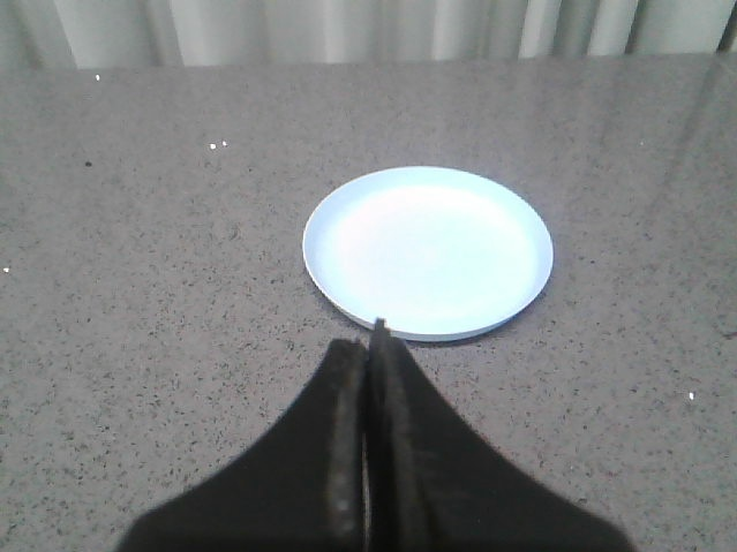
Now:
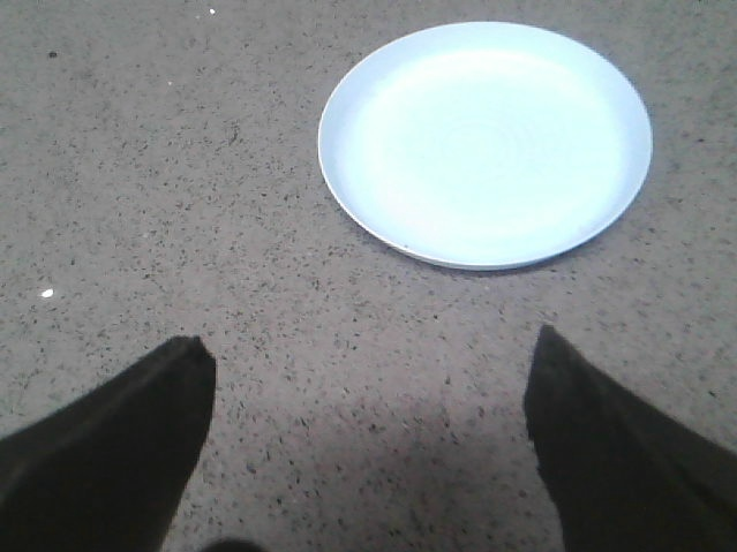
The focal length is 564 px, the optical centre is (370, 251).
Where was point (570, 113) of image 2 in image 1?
[496, 236]
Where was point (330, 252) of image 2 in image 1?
[304, 323]
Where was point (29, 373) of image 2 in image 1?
[40, 403]
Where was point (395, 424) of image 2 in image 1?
hidden
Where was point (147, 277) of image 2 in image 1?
[151, 334]
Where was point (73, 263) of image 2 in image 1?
[89, 320]
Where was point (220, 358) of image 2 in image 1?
[207, 399]
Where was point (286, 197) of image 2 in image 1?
[273, 281]
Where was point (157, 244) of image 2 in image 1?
[162, 310]
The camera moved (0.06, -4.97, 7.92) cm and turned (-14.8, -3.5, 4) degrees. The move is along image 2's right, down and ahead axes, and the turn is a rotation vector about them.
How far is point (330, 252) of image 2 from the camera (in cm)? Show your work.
In image 1: (304, 323)
Lens distortion: small
Corrected for the turn = (304, 323) rotated by (14.8, 3.5, -4) degrees = (339, 180)
Disparity in y = 180 − 252 = -72 px
Pixels from centre = 180 − 251 = -71 px
Depth = (focal length × move down − pixels from centre × move ahead) / disparity = (564 × (-4.97) − (-71) × 7.92) / (-72) = (-2803.08 − (-562.32)) / (-72) = -2240.76 / (-72) = 31.1 cm
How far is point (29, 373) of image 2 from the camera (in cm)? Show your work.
In image 1: (40, 403)
Lens distortion: small
Corrected for the turn = (40, 403) rotated by (14.8, 3.5, -4) degrees = (102, 271)
Disparity in y = 271 − 373 = -102 px
Pixels from centre = 271 − 251 = 20 px
Depth = (focal length × move down − pixels from centre × move ahead) / disparity = (564 × (-4.97) − 20 × 7.92) / (-102) = (-2803.08 − 158.4) / (-102) = -2961.48 / (-102) = 29.0 cm
